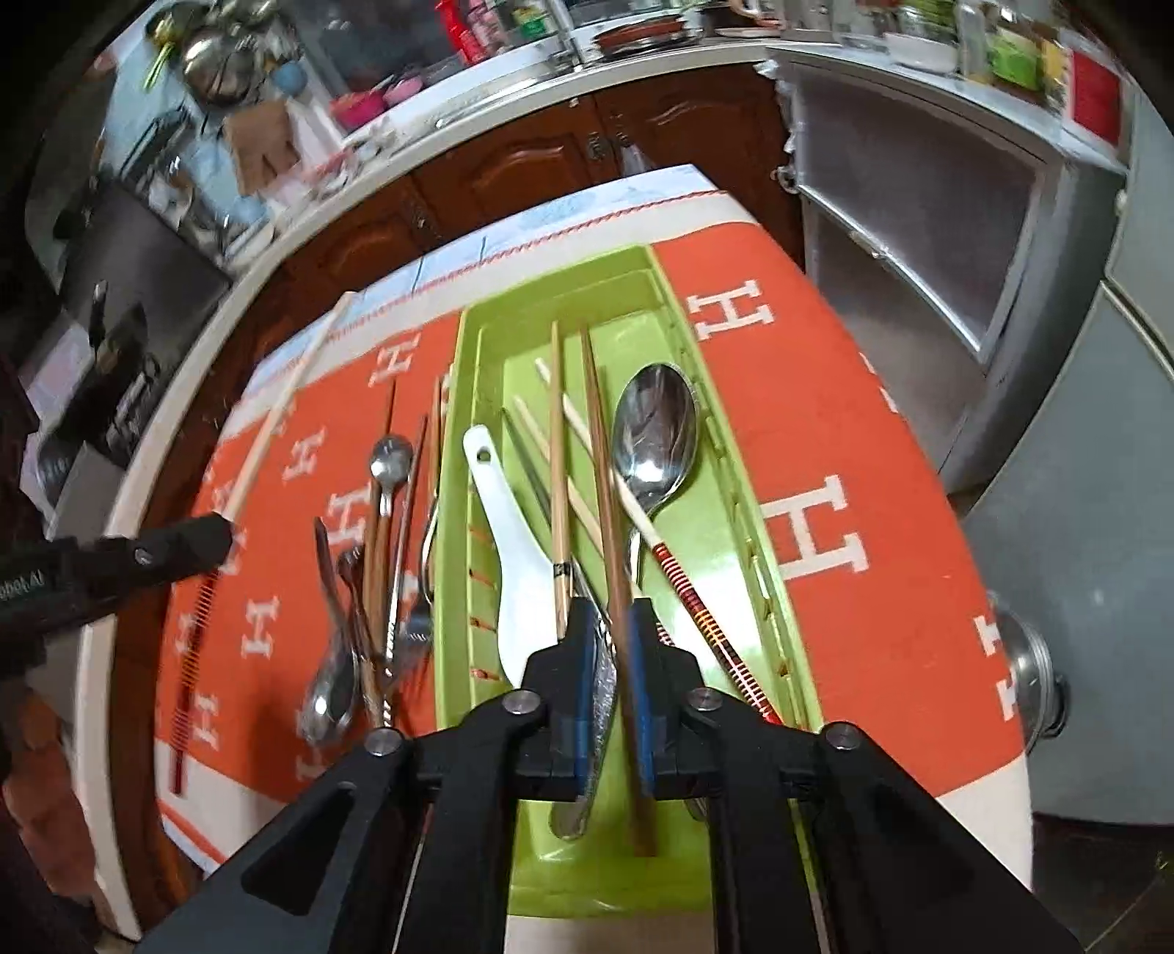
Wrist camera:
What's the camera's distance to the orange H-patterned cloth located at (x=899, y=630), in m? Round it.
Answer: 0.14 m
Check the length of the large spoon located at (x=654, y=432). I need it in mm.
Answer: 67 mm
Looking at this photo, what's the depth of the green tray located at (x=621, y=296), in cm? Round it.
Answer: 26 cm
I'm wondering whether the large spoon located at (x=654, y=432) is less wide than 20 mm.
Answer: No
